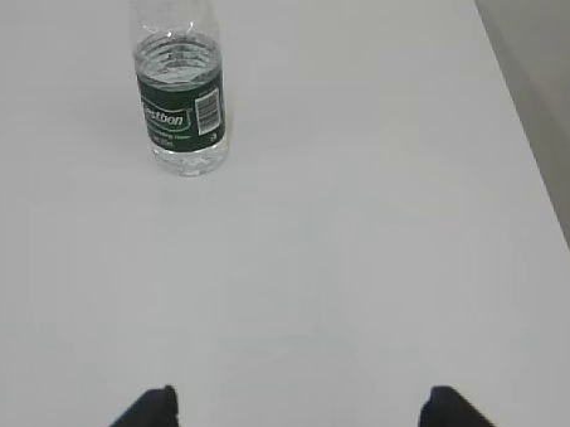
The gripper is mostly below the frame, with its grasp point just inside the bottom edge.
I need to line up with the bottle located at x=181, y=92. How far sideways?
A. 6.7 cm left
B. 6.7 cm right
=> A
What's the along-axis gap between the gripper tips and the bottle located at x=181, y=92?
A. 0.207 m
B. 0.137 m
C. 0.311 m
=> C
